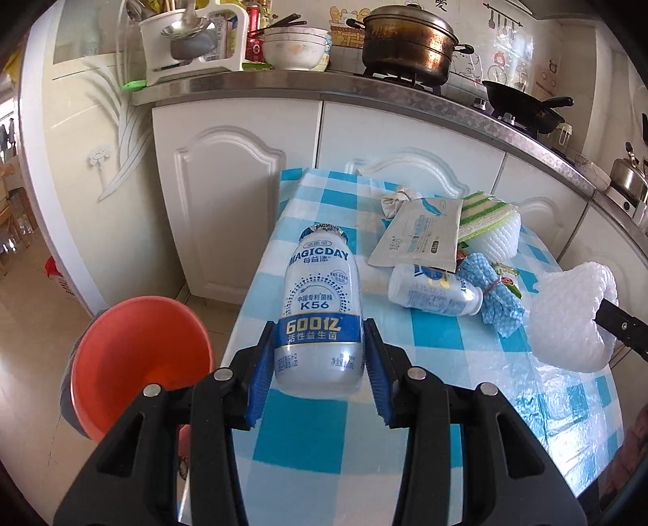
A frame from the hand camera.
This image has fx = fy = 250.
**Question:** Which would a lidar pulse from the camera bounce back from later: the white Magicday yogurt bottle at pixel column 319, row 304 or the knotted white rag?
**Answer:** the knotted white rag

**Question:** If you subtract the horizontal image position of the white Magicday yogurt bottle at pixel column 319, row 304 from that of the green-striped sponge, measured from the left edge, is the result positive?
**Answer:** yes

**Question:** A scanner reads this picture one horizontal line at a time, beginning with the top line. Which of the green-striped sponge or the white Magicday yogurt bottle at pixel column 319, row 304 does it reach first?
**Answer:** the green-striped sponge

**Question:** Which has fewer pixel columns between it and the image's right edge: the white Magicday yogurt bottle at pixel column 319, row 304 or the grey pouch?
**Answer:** the grey pouch

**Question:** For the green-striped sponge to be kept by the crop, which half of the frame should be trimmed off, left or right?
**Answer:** left

